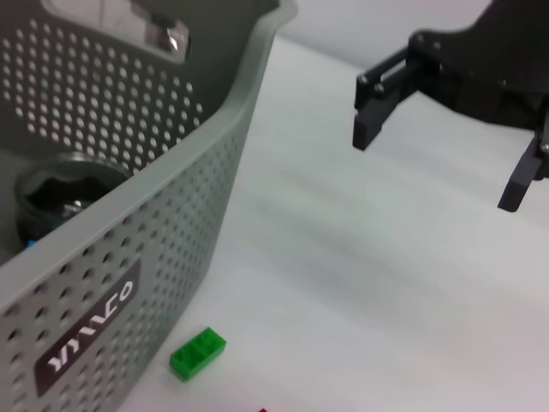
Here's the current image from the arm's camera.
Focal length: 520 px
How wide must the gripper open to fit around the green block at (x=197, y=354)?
0.02 meters
